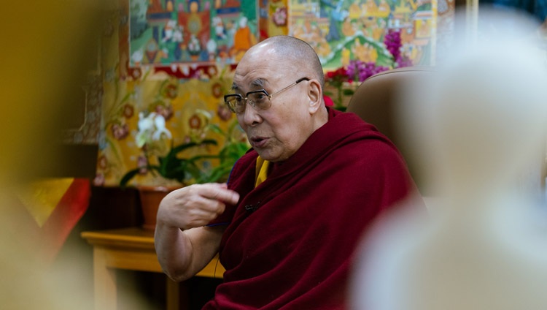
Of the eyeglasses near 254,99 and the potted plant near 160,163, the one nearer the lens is the eyeglasses.
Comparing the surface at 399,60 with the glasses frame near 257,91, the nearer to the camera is the glasses frame near 257,91.
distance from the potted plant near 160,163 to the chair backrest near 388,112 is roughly 3.2 feet
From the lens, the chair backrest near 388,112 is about 6.3 feet away.
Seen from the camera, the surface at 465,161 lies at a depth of 2.5 feet.
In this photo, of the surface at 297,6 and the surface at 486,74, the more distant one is the surface at 297,6.
